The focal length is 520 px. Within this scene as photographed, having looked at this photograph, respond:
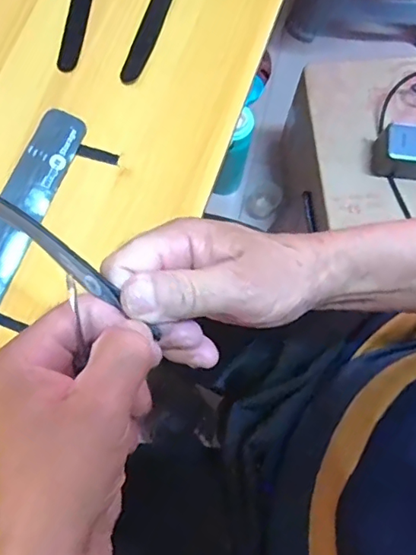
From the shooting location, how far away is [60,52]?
0.462 metres

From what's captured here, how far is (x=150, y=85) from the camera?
0.455m

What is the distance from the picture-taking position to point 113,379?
0.219 metres

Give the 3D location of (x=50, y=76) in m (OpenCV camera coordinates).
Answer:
(-0.140, -0.179, 0.455)

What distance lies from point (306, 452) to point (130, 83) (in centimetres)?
35.0

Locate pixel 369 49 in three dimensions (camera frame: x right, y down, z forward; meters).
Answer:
(0.317, -0.449, 1.043)

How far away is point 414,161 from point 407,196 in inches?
2.25

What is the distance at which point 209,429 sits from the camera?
443 mm

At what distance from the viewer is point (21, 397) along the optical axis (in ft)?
0.721

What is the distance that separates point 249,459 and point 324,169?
45.1cm

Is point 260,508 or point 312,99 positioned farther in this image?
point 312,99

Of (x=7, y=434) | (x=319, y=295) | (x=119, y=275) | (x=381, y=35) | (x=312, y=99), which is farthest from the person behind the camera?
(x=381, y=35)

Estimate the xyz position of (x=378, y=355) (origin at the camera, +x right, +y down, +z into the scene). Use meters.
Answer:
(0.140, 0.064, 0.443)

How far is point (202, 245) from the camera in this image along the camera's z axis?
0.269 m

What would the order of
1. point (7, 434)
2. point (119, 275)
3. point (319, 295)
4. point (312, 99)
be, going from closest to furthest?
point (7, 434), point (119, 275), point (319, 295), point (312, 99)

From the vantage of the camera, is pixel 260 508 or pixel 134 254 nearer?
pixel 134 254

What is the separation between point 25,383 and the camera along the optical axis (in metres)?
0.223

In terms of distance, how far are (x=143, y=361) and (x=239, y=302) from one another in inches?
2.27

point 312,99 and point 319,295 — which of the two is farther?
point 312,99

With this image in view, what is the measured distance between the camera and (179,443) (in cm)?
43.6

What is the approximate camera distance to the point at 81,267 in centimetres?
26.2

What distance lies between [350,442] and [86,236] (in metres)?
0.249
